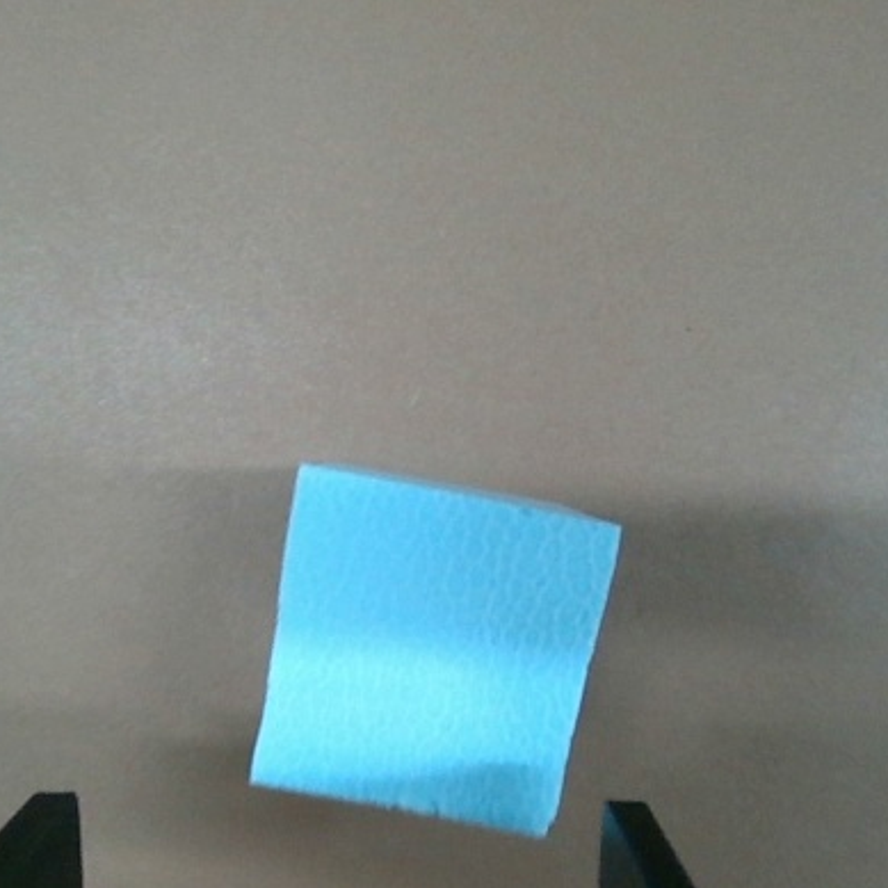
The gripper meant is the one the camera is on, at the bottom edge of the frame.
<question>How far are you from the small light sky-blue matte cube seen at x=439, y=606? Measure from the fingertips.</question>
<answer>That's about 54 mm.</answer>
